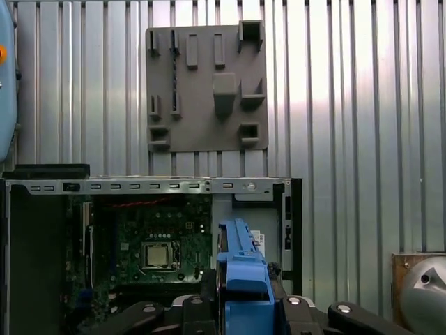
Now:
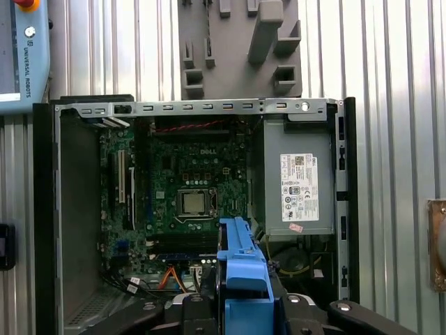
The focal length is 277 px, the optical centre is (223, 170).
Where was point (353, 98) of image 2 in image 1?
[300, 179]
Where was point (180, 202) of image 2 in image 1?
[143, 254]
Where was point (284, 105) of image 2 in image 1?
[231, 185]
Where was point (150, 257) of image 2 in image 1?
[112, 310]
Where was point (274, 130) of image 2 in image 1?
[223, 207]
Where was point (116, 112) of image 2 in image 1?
[64, 189]
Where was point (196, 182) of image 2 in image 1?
[159, 235]
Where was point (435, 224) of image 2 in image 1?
[398, 278]
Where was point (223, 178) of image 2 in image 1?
[187, 231]
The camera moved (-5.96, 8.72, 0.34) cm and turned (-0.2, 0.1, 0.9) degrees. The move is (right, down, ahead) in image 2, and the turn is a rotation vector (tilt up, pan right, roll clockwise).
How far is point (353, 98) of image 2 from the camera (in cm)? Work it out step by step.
Same point in image 1: (300, 179)
Lens distortion: small
With the camera's turn undone = (300, 179) rotated by (0.2, -0.1, -0.9) degrees = (300, 177)
Shift in y = 177 - 98 = 79 px
Pixels from centre = 177 - 170 = 7 px
Depth = (focal length × move down - pixels from centre × move ahead) / shift = (277 × 8.72 - 7 × 0.34) / 79 = (2415.44 - 2.38) / 79 = 2413.06 / 79 = 30.5 cm
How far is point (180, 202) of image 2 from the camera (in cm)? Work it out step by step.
Same point in image 1: (143, 254)
Lens distortion: small
With the camera's turn undone = (143, 254) rotated by (0.2, -0.1, -0.9) degrees = (144, 254)
Shift in y = 254 - 202 = 52 px
Pixels from centre = 254 - 170 = 84 px
Depth = (focal length × move down - pixels from centre × move ahead) / shift = (277 × 8.72 - 84 × 0.34) / 52 = (2415.44 - 28.56) / 52 = 2386.88 / 52 = 45.9 cm
